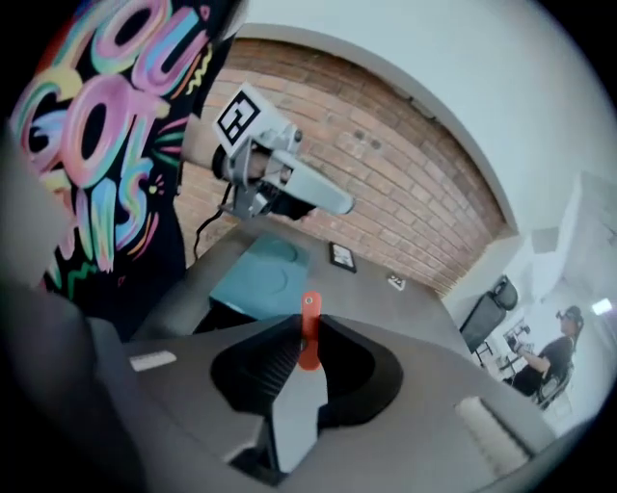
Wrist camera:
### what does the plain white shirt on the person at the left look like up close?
the shirt isn't plain white, it's black with big colorful lettering on it.

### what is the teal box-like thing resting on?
the grey table

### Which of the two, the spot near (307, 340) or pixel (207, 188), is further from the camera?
Pixel (207, 188) lies farther out.

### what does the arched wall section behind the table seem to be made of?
it looks like it's made of reddish-brown bricks.

